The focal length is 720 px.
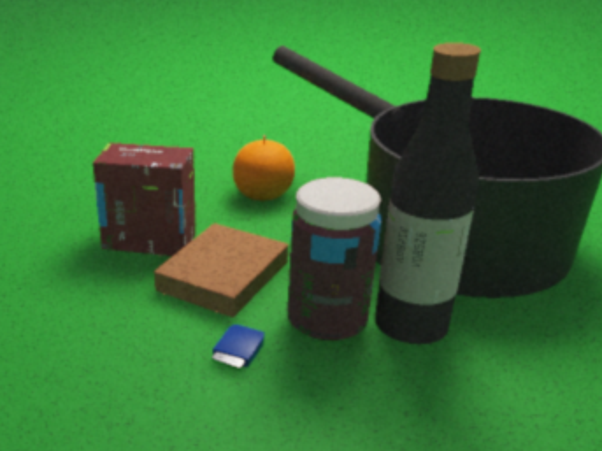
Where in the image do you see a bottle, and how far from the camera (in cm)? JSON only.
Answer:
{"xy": [430, 206], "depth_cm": 55.3}

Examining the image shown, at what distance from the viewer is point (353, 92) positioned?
787 millimetres

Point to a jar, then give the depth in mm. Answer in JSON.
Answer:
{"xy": [332, 258], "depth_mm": 563}

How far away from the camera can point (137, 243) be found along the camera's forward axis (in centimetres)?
70.8

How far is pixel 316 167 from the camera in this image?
0.910 m

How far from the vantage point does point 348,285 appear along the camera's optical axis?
1.894 feet

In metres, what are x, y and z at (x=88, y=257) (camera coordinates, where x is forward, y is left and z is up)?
(0.702, 0.214, -0.031)

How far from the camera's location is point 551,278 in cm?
69.3

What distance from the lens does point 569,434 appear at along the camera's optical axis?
1.760 feet

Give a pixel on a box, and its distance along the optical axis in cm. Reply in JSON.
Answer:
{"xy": [222, 269], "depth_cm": 65.5}

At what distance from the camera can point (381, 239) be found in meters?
0.705

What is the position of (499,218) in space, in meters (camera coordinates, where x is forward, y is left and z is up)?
(0.638, -0.157, 0.004)

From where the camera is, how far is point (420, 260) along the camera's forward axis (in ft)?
1.887
